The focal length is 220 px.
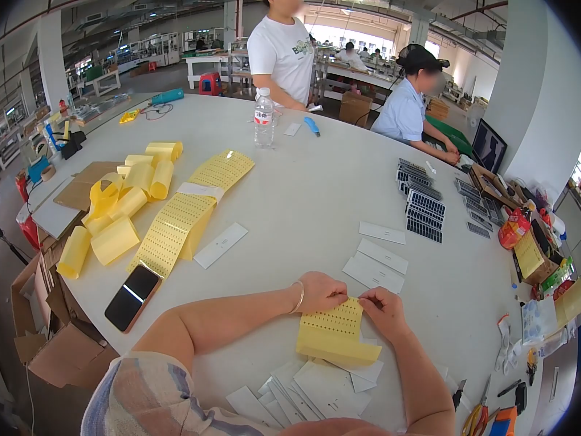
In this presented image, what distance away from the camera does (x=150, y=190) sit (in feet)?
1.709

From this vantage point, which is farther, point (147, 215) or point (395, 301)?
point (147, 215)

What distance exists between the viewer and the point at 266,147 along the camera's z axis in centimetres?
77.4

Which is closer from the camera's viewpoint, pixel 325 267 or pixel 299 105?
pixel 325 267

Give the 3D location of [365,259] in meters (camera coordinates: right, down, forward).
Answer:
(0.172, 0.094, 0.489)

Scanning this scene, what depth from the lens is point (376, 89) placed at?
3.423 m

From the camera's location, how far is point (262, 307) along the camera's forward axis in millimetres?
345

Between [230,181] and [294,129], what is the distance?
44.7cm

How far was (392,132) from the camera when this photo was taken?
106.6 centimetres

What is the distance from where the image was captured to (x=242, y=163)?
660 mm

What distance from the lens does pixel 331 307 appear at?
0.386m

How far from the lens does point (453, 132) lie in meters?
1.320

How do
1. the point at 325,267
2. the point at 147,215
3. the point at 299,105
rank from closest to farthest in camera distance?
1. the point at 325,267
2. the point at 147,215
3. the point at 299,105

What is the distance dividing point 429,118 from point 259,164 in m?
1.517

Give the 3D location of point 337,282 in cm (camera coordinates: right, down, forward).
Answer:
(8.5, 11.4, 38.4)

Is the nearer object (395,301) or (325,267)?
(395,301)

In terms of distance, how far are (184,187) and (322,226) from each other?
373mm

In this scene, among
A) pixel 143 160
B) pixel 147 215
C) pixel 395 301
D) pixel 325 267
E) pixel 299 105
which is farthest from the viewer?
pixel 299 105

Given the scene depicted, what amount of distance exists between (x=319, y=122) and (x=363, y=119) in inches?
86.61

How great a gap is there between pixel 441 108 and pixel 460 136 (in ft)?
4.940

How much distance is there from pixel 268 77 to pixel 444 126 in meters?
1.392

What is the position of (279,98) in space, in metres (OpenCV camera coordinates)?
(-0.051, -0.626, 1.058)

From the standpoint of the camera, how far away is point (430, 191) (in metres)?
0.641
